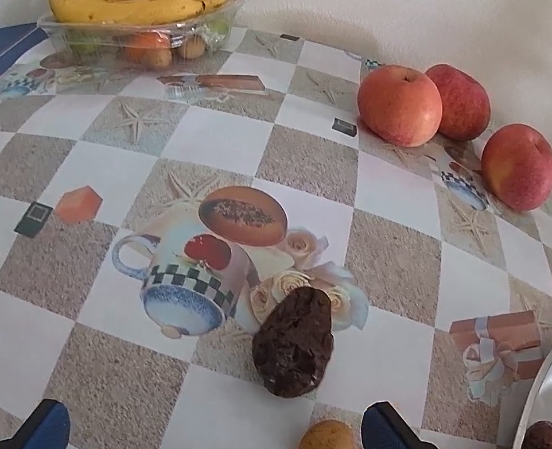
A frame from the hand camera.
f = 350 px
In this image, the depth of the spot at pixel (373, 341) is roughly 19cm.
Of the spot at pixel (90, 249) and the spot at pixel (189, 152), the one with the larger depth is the spot at pixel (189, 152).
The distance from the camera to the spot at pixel (457, 268) comes out to 22cm.
From the lens, the spot at pixel (428, 120) is about 26cm away.
The spot at pixel (435, 268) is at a depth of 22cm.
A straight line from the spot at pixel (428, 120) to the spot at pixel (457, 268) would be 12cm long.
The distance between the lens and the spot at pixel (27, 47) is 34cm.
